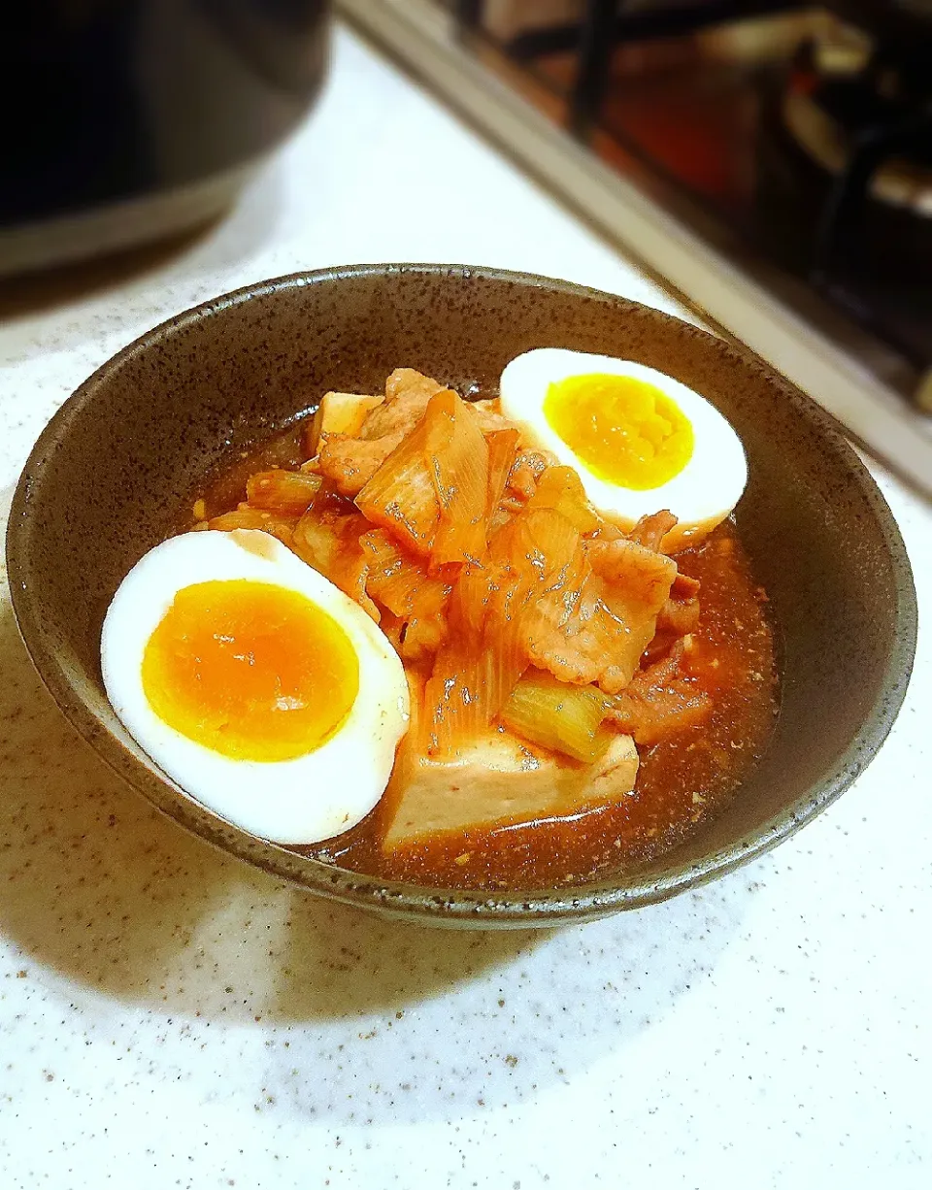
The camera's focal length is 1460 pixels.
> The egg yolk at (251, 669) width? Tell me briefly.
Around 33 mm, I'd say.
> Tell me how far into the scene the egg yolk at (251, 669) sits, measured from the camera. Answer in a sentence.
It's about 227 mm away.
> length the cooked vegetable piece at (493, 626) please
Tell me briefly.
Looks like 43 mm.
